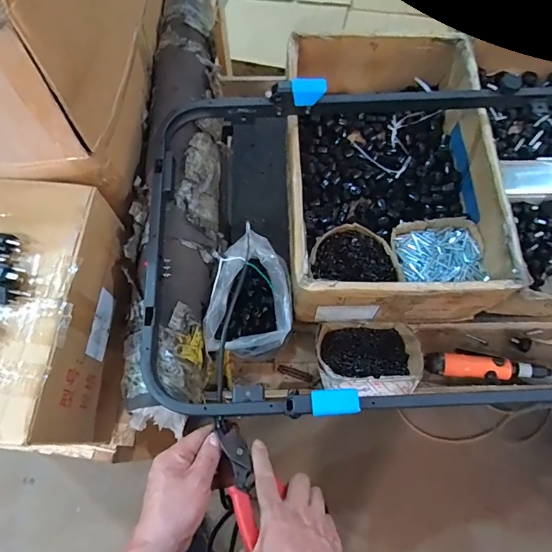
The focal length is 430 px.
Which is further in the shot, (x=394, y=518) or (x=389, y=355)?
(x=394, y=518)

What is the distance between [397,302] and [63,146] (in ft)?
1.732

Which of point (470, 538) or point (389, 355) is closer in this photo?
point (389, 355)

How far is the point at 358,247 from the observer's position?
765 millimetres

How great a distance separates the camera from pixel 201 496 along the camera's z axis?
1.488ft

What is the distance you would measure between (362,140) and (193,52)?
0.380 m

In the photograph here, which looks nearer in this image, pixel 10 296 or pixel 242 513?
pixel 242 513

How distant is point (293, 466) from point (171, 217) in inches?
34.89

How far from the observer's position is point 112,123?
2.013ft

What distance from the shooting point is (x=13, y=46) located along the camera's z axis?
43.3 centimetres

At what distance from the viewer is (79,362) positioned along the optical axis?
22.64 inches

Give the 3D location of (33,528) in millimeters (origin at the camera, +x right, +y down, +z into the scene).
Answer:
(-721, 750, 1262)

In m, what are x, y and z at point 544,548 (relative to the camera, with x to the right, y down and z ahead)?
(0.894, 0.906, 1.417)

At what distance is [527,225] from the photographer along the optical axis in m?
0.813

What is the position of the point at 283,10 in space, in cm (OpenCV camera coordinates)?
(3.4, -119.7, 191.7)

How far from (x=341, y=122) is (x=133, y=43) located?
43.7 centimetres

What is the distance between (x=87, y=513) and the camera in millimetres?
1271

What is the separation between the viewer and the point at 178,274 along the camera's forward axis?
61.5cm

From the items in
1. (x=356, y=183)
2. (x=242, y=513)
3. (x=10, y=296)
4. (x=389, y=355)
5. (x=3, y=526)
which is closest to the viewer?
(x=242, y=513)

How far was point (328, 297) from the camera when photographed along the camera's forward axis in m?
0.650

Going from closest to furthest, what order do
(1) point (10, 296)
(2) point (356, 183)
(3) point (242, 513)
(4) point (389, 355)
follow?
1. (3) point (242, 513)
2. (1) point (10, 296)
3. (4) point (389, 355)
4. (2) point (356, 183)

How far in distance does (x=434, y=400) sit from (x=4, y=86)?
610 mm

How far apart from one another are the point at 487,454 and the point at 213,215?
1161 mm
